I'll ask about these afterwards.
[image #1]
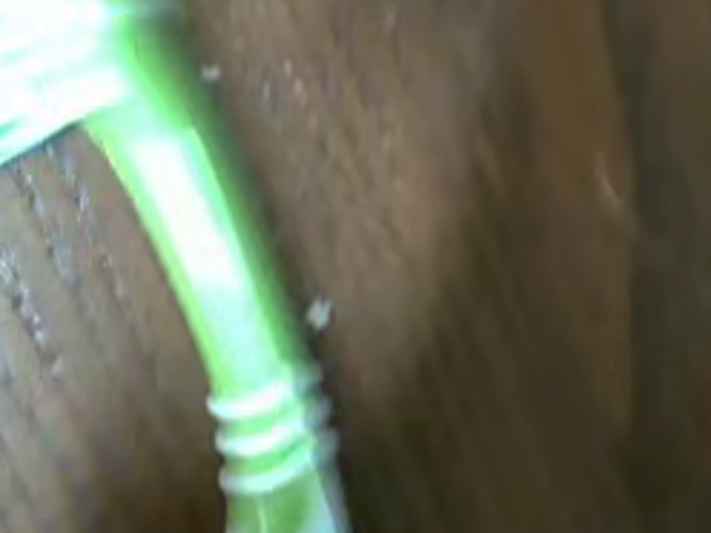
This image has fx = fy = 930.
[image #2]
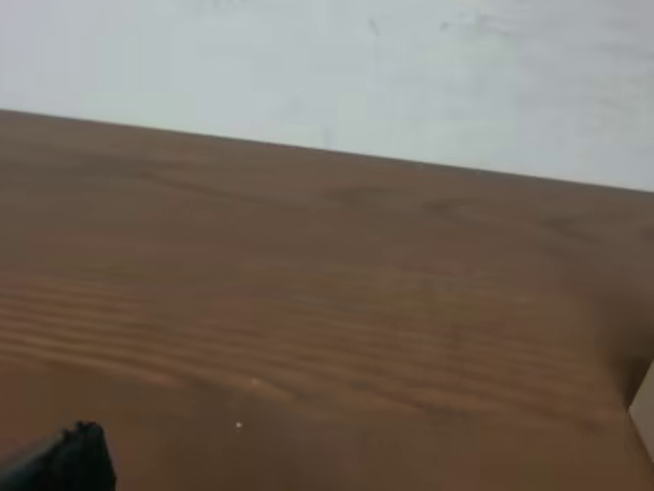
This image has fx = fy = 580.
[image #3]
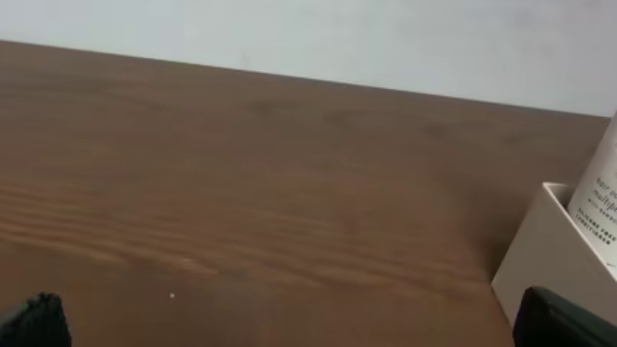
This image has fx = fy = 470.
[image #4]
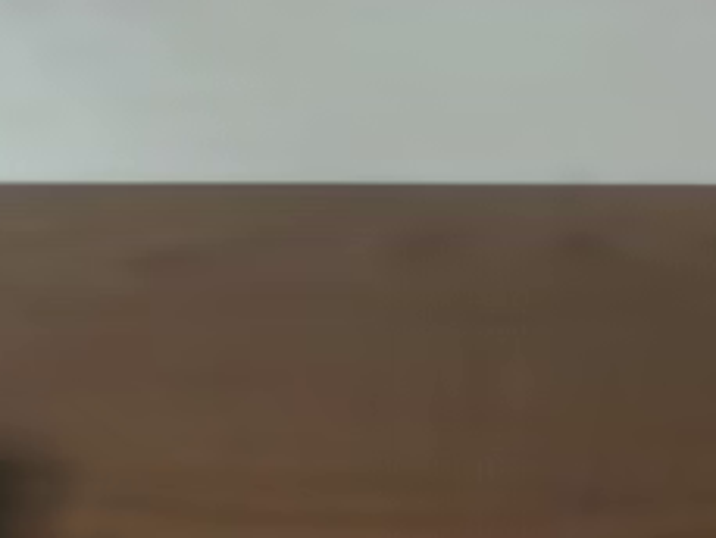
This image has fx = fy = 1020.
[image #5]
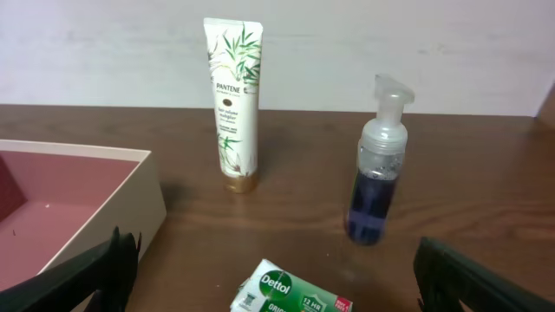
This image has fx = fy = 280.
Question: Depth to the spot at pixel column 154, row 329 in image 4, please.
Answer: 0.470 meters

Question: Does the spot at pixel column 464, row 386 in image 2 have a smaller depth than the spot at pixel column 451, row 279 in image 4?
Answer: yes

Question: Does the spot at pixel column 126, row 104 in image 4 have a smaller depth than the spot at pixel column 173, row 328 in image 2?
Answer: no

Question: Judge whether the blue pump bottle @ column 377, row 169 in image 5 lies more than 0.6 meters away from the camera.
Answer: no

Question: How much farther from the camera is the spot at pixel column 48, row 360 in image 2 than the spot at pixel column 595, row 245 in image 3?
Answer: 0.071 meters

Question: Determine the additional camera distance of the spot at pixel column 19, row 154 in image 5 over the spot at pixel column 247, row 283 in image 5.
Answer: 0.072 meters

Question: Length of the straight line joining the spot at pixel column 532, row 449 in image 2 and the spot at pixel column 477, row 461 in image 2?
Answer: 0.033 meters

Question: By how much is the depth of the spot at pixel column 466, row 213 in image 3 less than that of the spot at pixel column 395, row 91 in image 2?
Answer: 0.155 meters

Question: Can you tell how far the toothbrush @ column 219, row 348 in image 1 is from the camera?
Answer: 0.085 meters

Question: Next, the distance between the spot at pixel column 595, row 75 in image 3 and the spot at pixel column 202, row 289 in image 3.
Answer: 0.563 meters

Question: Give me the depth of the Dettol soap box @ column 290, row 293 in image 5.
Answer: 0.226 meters

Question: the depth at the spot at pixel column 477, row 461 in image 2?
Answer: 0.293 meters

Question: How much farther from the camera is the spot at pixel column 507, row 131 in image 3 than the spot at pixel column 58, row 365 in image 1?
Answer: 0.482 meters

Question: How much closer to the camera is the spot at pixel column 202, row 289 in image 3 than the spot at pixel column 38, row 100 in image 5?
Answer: 0.314 meters

